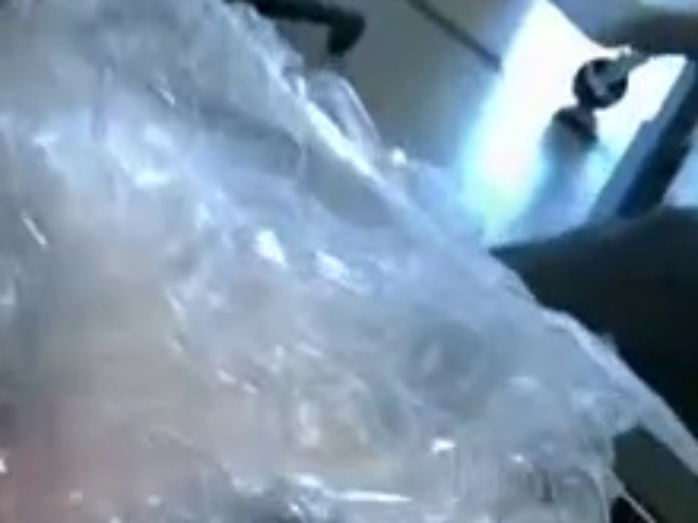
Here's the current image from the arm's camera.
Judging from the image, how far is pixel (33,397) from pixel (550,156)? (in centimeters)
187.8 centimetres
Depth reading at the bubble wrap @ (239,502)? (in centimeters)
10.3 centimetres
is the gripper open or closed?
can't tell, its jaws aren't clearly visible
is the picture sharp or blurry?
pretty blurry
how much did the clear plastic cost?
i can't tell the price of the plastic from a photo.
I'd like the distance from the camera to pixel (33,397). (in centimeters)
11.1 centimetres
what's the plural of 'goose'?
geese
